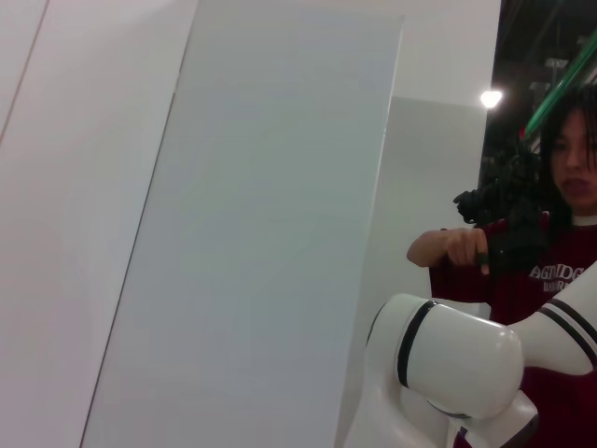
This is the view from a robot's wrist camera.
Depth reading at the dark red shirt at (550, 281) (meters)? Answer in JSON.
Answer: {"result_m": 1.174}
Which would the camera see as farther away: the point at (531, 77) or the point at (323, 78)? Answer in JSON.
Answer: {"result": "point at (531, 77)"}
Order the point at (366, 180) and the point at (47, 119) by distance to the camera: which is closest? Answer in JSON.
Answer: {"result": "point at (47, 119)"}
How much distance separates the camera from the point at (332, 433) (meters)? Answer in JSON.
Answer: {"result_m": 0.892}
